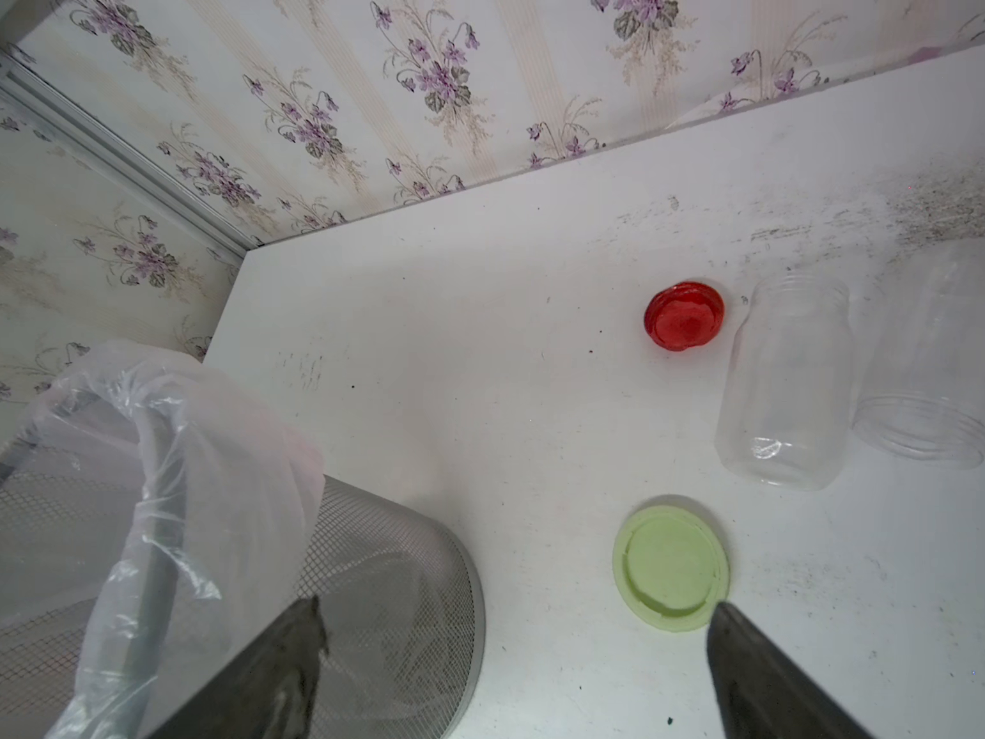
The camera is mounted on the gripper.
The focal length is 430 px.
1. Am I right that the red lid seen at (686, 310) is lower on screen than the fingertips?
no
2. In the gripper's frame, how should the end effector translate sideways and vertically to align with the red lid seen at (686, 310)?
right by 0.155 m; down by 0.031 m
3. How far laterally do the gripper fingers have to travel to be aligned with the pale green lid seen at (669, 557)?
right by 0.116 m
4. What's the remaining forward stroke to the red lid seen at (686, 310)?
about 0.309 m
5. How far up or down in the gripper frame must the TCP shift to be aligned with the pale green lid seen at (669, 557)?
down by 0.163 m
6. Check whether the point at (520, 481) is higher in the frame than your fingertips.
yes
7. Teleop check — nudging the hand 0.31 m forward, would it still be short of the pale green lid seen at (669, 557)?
no
